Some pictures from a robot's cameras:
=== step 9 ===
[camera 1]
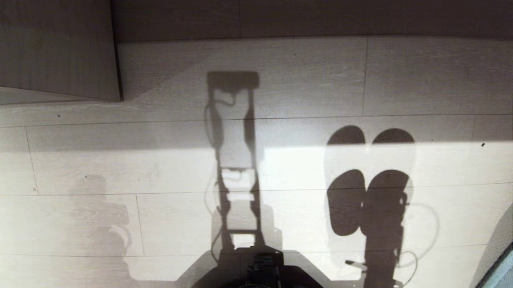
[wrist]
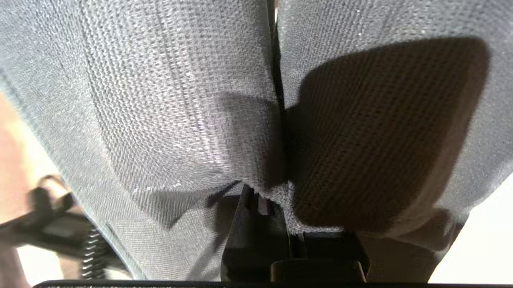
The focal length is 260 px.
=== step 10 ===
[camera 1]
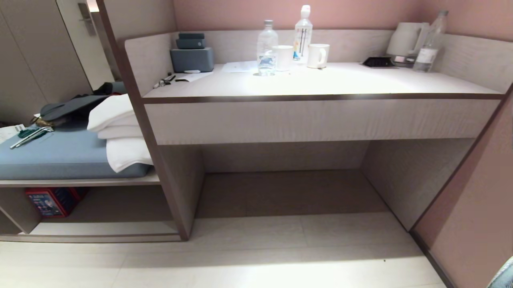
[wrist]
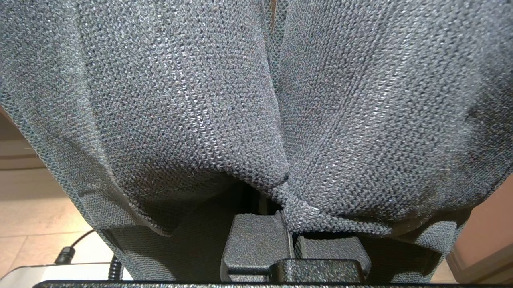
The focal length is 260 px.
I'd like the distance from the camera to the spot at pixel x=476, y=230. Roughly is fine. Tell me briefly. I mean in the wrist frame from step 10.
Its depth is about 590 millimeters.
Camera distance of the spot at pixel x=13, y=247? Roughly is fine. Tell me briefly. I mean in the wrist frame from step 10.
It's about 729 millimeters away.
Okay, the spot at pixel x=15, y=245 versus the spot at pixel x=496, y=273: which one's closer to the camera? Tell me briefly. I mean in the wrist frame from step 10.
The spot at pixel x=496, y=273 is the nearer one.
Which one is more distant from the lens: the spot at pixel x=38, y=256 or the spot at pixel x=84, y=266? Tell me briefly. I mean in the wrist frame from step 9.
The spot at pixel x=38, y=256, I'd say.
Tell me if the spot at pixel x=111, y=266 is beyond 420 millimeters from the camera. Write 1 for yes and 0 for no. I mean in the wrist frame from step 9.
0
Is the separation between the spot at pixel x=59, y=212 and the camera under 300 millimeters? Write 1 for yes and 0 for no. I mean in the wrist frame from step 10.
0
